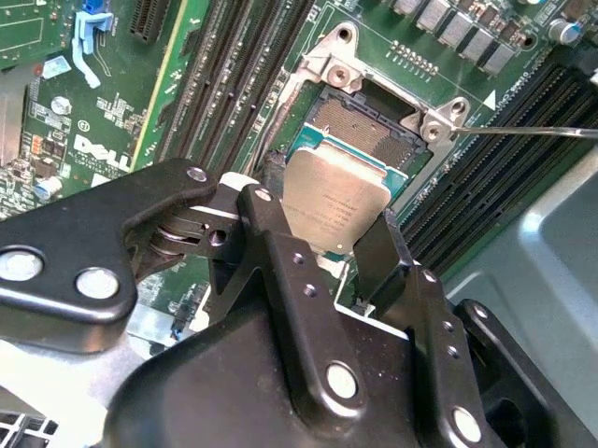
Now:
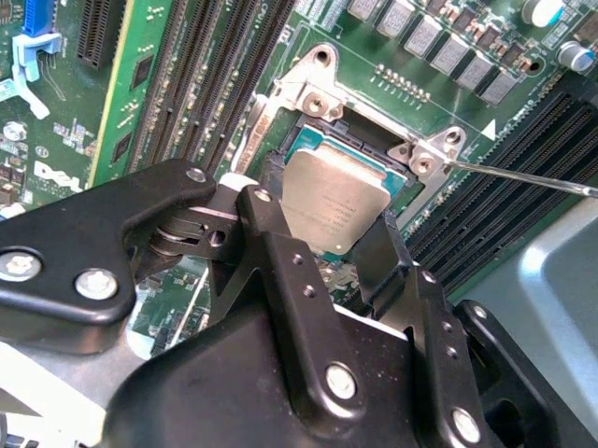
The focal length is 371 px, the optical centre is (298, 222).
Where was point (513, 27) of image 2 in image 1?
[509, 6]
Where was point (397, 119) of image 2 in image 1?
[409, 91]
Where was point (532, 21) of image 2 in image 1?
[525, 1]
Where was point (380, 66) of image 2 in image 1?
[395, 42]
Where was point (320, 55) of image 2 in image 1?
[342, 33]
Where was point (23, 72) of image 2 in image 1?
[81, 45]
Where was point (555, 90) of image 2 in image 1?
[546, 62]
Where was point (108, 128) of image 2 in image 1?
[159, 92]
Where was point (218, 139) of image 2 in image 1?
[248, 110]
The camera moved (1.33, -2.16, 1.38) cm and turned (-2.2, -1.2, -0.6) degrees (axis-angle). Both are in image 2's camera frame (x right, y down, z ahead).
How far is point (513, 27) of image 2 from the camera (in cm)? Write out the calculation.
Same point in image 1: (509, 6)
Lens distortion: small
Without the rotation = (509, 6) rotated by (2.2, 1.2, 0.6) degrees = (527, -14)
Shift in y = -14 − 27 = -41 px
Pixels from centre = -14 − 222 = -236 px
Depth = (focal length × move down − pixels from centre × move ahead) ÷ shift = (371 × (-2.16) − (-236) × 1.38) ÷ (-41) = (-801.36 − (-325.68)) ÷ (-41) = -475.68 ÷ (-41) = 11.6 cm
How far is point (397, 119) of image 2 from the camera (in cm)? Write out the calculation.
Same point in image 1: (409, 91)
Lens distortion: small
Without the rotation = (409, 91) rotated by (2.2, 1.2, 0.6) degrees = (421, 75)
Shift in y = 75 − 119 = -44 px
Pixels from centre = 75 − 222 = -147 px
Depth = (focal length × move down − pixels from centre × move ahead) ÷ shift = (371 × (-2.16) − (-147) × 1.38) ÷ (-44) = (-801.36 − (-202.86)) ÷ (-44) = -598.5 ÷ (-44) = 13.6 cm
